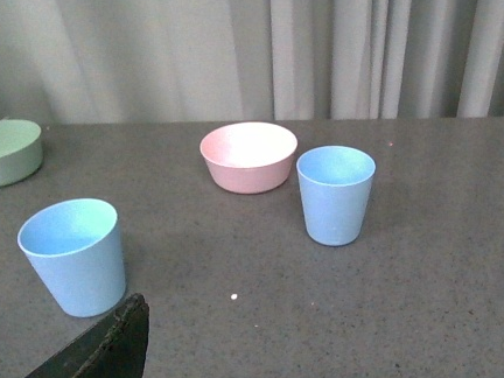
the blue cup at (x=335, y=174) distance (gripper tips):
396 mm.
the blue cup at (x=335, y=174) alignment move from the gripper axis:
Right 28 mm, down 153 mm.
